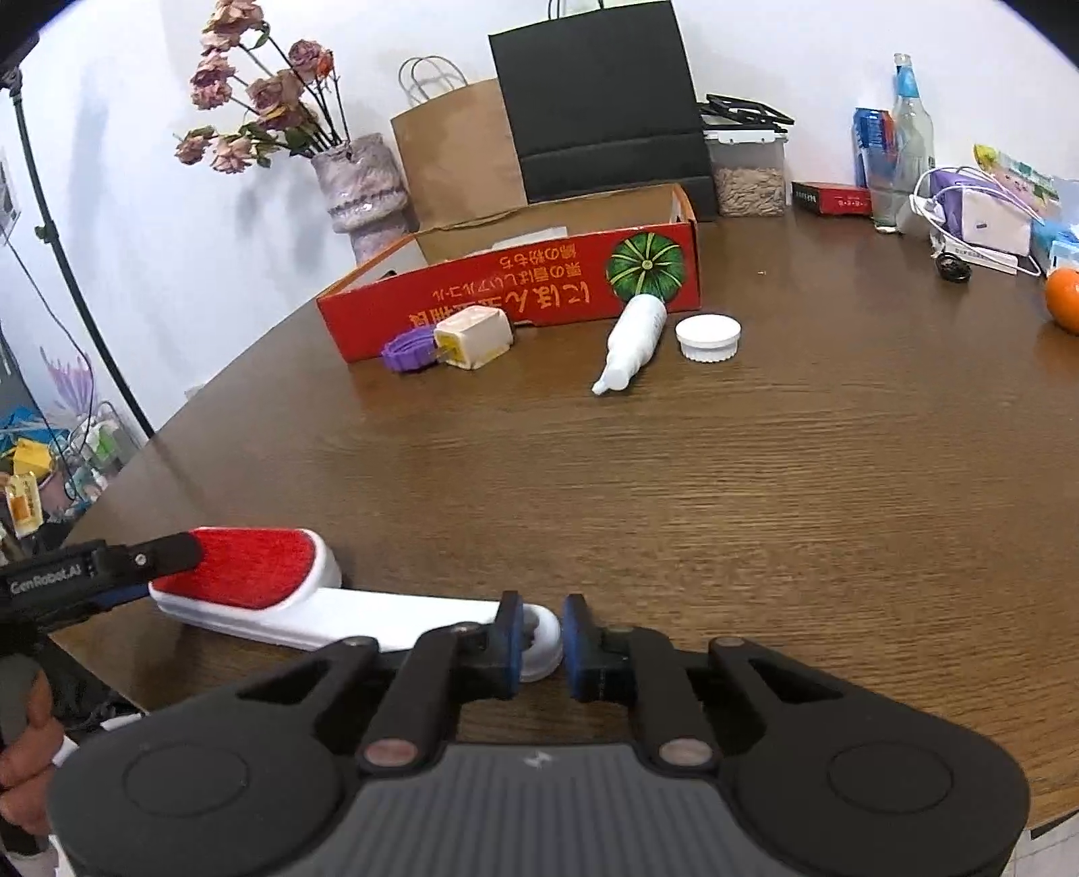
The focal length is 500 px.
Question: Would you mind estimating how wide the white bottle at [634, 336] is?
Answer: Around 2.8 centimetres.

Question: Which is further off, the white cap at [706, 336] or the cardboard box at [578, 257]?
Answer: The cardboard box.

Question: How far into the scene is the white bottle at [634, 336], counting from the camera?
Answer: Around 29.2 centimetres.

